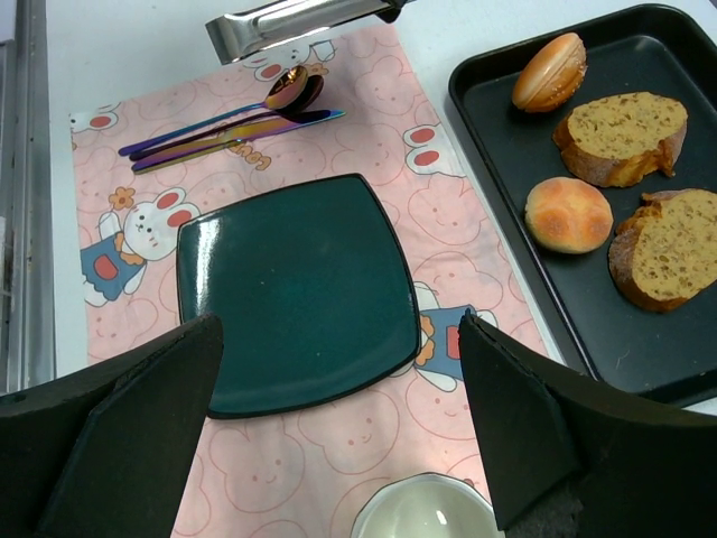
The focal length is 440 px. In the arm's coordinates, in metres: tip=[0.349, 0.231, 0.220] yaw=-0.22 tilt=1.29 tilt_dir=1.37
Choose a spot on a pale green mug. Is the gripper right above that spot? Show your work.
Pale green mug: at (426, 511)
Where the gripper would land: (368, 400)
Error right in the image ≈ 0.033 m
Error up in the image ≈ -0.066 m
Image right, in the arm's axes = (cos(yaw), sin(yaw)) = (cos(-0.22), sin(-0.22)) = (0.976, -0.218)
Image up, in the arm's axes = (-sin(yaw), cos(yaw)) = (0.218, 0.976)
Move = error right * image right + error up * image up = 0.033 * (0.976, -0.218) + (-0.066) * (0.218, 0.976) = (0.018, -0.072) m
Goal = tip + move = (0.349, 0.231) + (0.018, -0.072) = (0.367, 0.159) m
Distance to move = sqrt(0.018^2 + (-0.072)^2) = 0.074 m
Lined up (within 0.02 m)? 0.074 >= 0.02, so no
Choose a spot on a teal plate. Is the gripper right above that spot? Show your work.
Teal plate: at (297, 291)
Where the gripper would land: (368, 400)
Error right in the image ≈ -0.057 m
Error up in the image ≈ 0.084 m
Image right, in the arm's axes = (cos(yaw), sin(yaw)) = (cos(-0.22), sin(-0.22)) = (0.976, -0.218)
Image up, in the arm's axes = (-sin(yaw), cos(yaw)) = (0.218, 0.976)
Move = error right * image right + error up * image up = -0.057 * (0.976, -0.218) + 0.084 * (0.218, 0.976) = (-0.037, 0.094) m
Goal = tip + move = (0.349, 0.231) + (-0.037, 0.094) = (0.312, 0.325) m
Distance to move = sqrt((-0.037)^2 + 0.094^2) = 0.101 m
Lined up (within 0.02 m)? 0.101 >= 0.02, so no
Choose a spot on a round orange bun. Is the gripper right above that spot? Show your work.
Round orange bun: at (570, 213)
Where the gripper would land: (368, 400)
Error right in the image ≈ 0.158 m
Error up in the image ≈ 0.134 m
Image right, in the arm's axes = (cos(yaw), sin(yaw)) = (cos(-0.22), sin(-0.22)) = (0.976, -0.218)
Image up, in the arm's axes = (-sin(yaw), cos(yaw)) = (0.218, 0.976)
Move = error right * image right + error up * image up = 0.158 * (0.976, -0.218) + 0.134 * (0.218, 0.976) = (0.183, 0.096) m
Goal = tip + move = (0.349, 0.231) + (0.183, 0.096) = (0.532, 0.327) m
Distance to move = sqrt(0.183^2 + 0.096^2) = 0.207 m
Lined up (within 0.02 m)? 0.207 >= 0.02, so no
